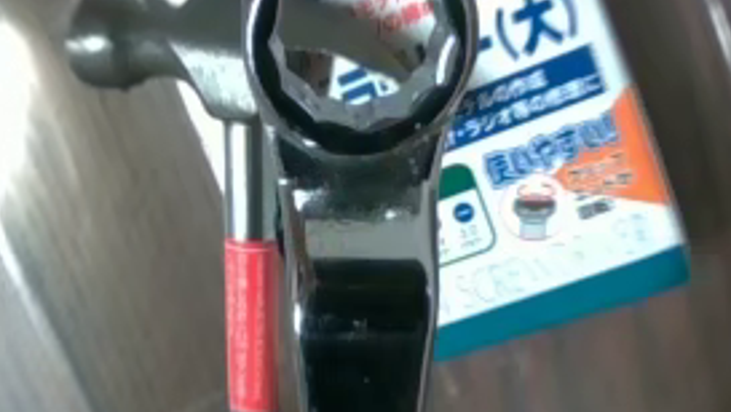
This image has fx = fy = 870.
> In this image, which is closer: pixel (183,86) or pixel (389,52)?
Pixel (389,52)
> When you look at this picture and think about how far things are from the camera, which would you say is nearer, pixel (494,199) or pixel (4,119)?
Pixel (494,199)
> I'd like the distance from the camera to pixel (36,94).
19.2 centimeters
> From this vantage point, how far off is pixel (4,108)?
19.3 centimeters
> For this image, determine the depth of pixel (595,378).
18.7 centimeters
> Estimate the distance that separates pixel (36,94) and pixel (4,119).
1.0 centimeters
> Work out how far pixel (595,378) is from pixel (4,108).
14.3 centimeters
